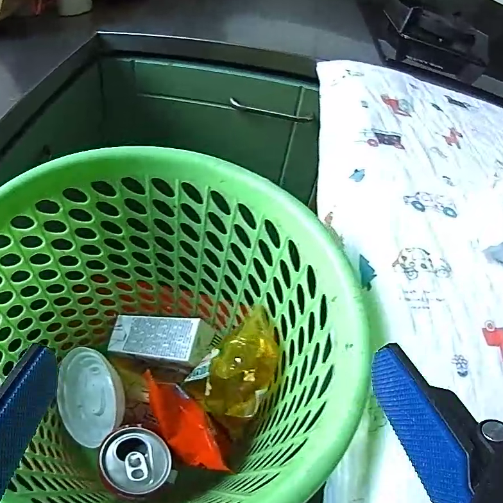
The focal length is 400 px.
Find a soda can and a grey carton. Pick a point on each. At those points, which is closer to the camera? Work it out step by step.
Soda can: pixel (136, 462), depth ≈ 25.8 cm
Grey carton: pixel (162, 337), depth ≈ 35.1 cm
Compare the depths: 25.8 < 35.1
Answer: soda can
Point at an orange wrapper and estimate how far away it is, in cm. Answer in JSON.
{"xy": [190, 428], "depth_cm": 27.3}
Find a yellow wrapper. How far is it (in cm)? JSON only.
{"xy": [244, 374], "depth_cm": 28.5}
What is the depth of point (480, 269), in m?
0.25
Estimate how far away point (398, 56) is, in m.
0.54
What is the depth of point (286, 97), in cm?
55.6
